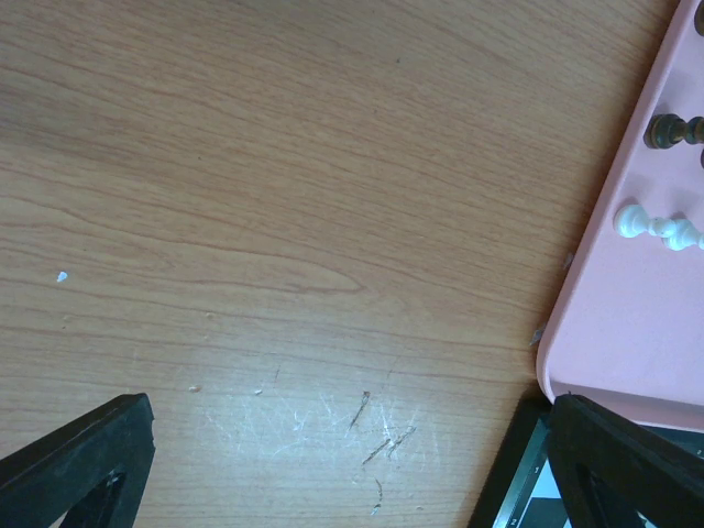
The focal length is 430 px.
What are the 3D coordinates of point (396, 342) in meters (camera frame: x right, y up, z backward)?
(0.022, -0.034, -0.190)

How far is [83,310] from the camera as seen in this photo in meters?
0.15

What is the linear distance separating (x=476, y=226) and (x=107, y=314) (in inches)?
5.89

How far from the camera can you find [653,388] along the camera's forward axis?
0.24 m

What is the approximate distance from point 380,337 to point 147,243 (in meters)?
0.10

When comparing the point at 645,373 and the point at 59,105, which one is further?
the point at 645,373

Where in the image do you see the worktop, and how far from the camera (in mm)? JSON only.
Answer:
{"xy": [275, 165], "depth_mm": 156}

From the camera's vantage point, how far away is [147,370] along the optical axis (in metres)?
0.16

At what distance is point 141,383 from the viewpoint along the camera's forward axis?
16.3 centimetres

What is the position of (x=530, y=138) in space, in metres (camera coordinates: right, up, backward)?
(0.078, 0.055, -0.182)

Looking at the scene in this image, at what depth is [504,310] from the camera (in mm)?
203

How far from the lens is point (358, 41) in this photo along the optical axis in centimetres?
15.2

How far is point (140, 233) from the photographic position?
149mm

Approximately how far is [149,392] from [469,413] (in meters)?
0.15

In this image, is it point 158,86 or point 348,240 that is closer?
point 158,86

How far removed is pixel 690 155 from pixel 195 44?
22.6 cm

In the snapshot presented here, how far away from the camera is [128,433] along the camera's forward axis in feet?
0.28

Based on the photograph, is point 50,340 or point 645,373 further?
point 645,373
